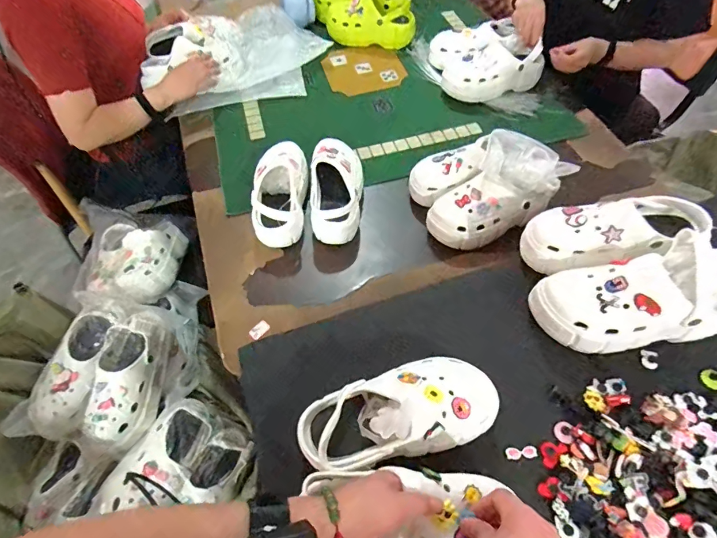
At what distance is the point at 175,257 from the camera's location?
1.033 meters

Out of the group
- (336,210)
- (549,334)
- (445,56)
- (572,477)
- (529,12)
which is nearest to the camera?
(572,477)

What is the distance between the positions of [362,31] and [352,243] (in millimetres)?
685

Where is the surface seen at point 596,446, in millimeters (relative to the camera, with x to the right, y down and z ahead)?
(294, 221, 545)

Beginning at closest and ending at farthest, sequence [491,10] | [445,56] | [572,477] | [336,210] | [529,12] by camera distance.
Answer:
[572,477]
[336,210]
[529,12]
[445,56]
[491,10]

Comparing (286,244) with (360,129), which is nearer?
(286,244)

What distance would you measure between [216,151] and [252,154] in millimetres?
124

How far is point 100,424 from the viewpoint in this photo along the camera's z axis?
749mm

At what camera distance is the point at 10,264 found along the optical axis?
1525 mm

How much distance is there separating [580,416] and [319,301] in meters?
0.449

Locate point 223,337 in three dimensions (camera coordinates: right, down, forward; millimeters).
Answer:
(-251, 127, 769)

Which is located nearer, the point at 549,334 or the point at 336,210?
the point at 549,334

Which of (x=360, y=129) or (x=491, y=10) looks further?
(x=491, y=10)

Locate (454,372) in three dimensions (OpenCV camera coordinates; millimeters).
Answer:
(119, 130, 541)

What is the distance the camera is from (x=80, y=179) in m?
1.023

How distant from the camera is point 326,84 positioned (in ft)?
3.739

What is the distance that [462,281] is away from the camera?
0.687 metres

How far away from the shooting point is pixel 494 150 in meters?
0.823

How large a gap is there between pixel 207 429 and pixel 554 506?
0.605 m

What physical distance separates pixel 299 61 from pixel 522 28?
55.4cm

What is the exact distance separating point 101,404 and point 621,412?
837mm

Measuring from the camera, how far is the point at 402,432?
0.455 metres

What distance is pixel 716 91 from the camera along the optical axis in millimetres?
2025
